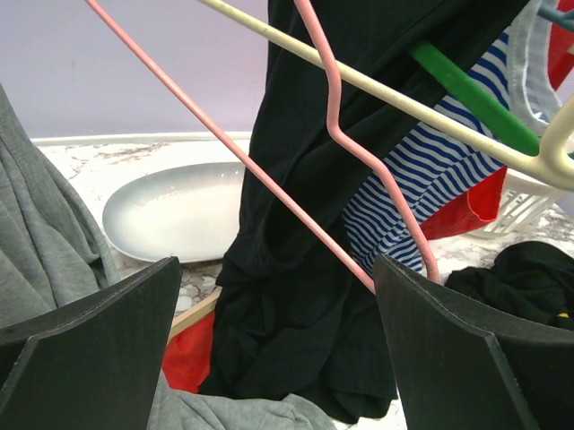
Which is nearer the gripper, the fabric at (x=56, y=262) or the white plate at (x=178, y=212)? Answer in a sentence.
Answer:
Out of the white plate at (x=178, y=212) and the fabric at (x=56, y=262), the TCP is closer to the fabric.
